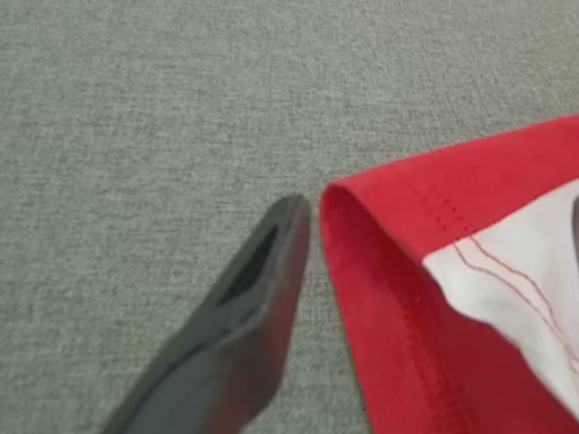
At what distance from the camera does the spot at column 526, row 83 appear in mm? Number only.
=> 206
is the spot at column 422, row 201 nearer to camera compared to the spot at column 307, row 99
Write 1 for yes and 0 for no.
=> 1
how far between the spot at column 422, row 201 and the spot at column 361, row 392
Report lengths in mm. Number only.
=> 39
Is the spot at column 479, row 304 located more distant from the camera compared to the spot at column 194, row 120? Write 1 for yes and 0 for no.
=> 0
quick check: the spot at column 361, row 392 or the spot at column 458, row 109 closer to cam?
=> spot at column 361, row 392
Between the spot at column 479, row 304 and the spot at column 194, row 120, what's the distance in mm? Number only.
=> 92
